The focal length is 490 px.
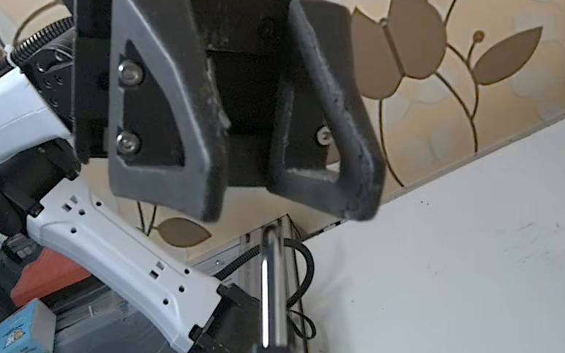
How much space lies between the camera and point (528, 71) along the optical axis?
739 millimetres

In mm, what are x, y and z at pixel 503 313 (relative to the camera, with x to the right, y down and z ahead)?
(229, 131, 528)

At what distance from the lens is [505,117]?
0.774m

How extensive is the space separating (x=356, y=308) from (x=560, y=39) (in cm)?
47.4

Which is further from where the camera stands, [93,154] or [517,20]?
[517,20]

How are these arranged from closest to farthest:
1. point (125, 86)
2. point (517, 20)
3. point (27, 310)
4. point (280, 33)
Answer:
point (125, 86) < point (280, 33) < point (517, 20) < point (27, 310)

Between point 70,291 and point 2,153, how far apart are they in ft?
2.116

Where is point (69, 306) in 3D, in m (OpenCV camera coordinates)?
(-0.403, 0.227, 0.941)

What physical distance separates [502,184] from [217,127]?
2.053ft

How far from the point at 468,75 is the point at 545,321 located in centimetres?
36.3

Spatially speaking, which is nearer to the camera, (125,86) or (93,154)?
(125,86)

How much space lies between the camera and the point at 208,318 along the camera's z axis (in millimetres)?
480

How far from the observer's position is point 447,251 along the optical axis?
621mm

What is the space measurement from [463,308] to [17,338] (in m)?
0.696

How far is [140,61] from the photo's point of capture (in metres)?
0.151

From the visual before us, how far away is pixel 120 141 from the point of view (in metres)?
0.159

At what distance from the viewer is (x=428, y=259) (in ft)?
2.058

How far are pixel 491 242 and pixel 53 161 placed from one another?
1.632 ft

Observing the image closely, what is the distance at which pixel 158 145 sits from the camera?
0.522 ft

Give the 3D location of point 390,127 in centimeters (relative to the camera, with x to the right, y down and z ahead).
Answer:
(16.9, -7.4, 76.9)

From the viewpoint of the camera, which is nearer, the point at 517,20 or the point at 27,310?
the point at 517,20

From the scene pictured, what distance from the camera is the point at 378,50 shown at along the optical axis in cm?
70.8

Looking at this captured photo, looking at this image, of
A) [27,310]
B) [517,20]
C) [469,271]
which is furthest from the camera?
[27,310]
